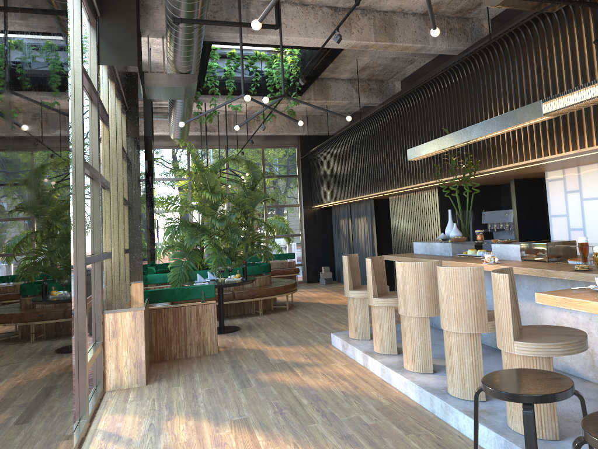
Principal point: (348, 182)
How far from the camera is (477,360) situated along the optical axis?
378 centimetres

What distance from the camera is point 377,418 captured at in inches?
155

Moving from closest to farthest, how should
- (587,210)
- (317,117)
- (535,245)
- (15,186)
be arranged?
(15,186) < (535,245) < (587,210) < (317,117)

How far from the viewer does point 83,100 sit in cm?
436

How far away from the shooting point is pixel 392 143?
9.04 metres

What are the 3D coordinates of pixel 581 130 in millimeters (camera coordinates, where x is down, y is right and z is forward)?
(-500, 2208, 4905)

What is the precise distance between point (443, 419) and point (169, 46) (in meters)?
4.72

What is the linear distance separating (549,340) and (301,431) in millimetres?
1893

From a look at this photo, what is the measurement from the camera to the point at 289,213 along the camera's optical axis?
1421 cm

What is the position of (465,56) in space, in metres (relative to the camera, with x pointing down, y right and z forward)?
(-1.58, 1.45, 6.47)

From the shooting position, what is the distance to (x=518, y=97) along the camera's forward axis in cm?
583

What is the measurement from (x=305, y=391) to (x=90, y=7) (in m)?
4.17

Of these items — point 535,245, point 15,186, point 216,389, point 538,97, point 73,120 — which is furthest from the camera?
point 538,97

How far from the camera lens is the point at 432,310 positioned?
4535 millimetres

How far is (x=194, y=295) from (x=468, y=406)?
12.7 feet

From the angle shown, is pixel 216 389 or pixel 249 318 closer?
pixel 216 389

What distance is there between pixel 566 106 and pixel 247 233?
7345 millimetres

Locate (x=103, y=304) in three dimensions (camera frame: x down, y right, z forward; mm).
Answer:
(1208, -2432, 5143)

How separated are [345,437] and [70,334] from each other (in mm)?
2581

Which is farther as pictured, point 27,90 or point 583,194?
point 583,194

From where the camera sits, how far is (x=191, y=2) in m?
4.55

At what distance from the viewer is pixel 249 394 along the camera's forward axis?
4.70m

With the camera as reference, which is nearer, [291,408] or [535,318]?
[291,408]
